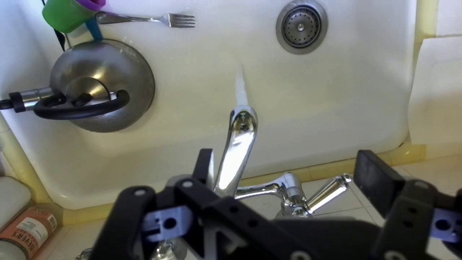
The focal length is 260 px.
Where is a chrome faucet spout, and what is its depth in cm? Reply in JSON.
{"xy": [243, 118], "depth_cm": 25.5}
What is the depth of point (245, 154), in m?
0.267
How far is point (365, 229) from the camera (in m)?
0.091
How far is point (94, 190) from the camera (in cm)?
56.4
